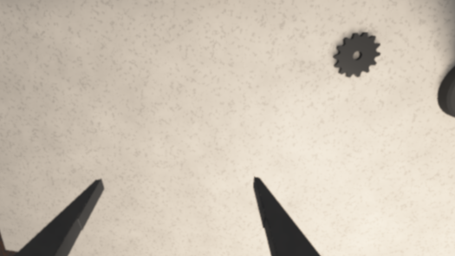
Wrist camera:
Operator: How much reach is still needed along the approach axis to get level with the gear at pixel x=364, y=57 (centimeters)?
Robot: 22.0 centimeters.
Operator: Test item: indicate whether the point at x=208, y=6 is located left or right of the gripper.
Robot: Right.
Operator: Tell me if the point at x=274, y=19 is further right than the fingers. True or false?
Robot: True.
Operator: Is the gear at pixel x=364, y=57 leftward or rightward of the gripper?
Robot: Right.
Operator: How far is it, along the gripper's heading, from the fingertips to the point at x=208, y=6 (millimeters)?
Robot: 250 millimeters.
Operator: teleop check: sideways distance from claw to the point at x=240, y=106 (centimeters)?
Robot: 7.2 centimeters right.
